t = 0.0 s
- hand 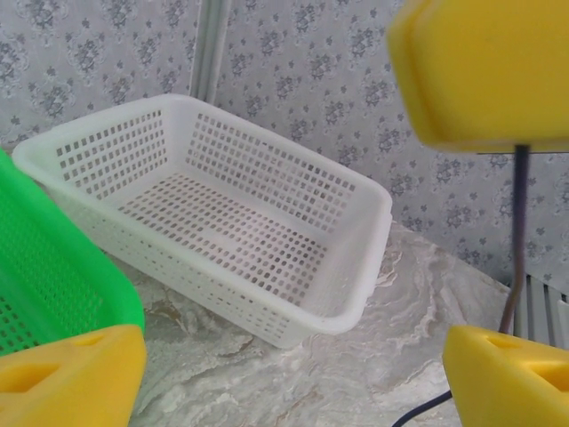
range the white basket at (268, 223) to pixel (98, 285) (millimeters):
269
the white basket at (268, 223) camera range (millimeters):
493
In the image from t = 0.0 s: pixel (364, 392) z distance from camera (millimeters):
345
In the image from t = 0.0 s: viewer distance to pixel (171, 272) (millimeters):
331
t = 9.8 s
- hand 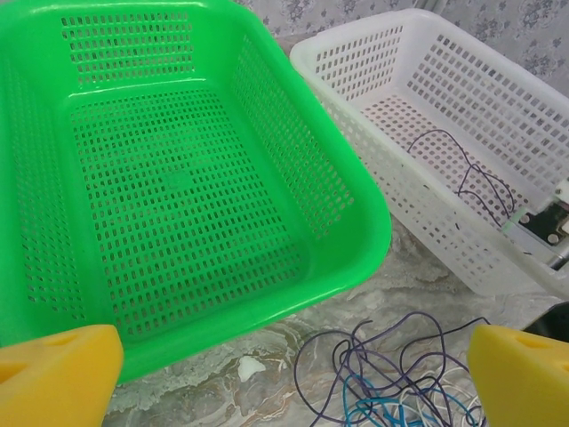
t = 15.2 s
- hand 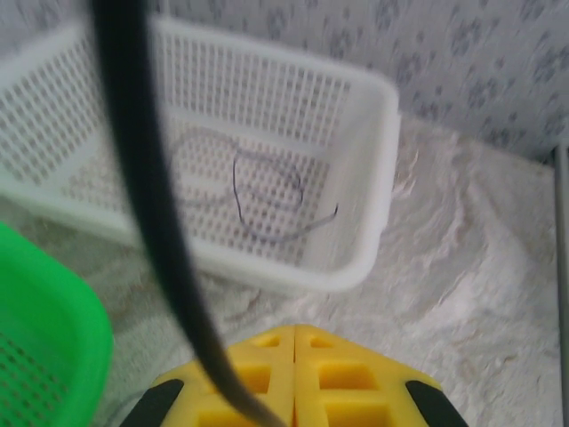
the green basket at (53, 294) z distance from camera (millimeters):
200
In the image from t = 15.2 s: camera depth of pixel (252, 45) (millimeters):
378
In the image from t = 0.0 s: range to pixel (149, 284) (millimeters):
369
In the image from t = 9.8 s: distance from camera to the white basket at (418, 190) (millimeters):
304
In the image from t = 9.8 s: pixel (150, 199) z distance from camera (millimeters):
345
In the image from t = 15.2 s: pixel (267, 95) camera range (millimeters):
403
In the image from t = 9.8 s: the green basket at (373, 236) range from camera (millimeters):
258
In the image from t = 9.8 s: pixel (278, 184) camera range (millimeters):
377
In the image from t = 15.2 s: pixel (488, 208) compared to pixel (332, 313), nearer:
pixel (332, 313)
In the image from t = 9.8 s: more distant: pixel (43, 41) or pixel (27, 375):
pixel (43, 41)
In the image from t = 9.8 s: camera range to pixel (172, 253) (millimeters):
316
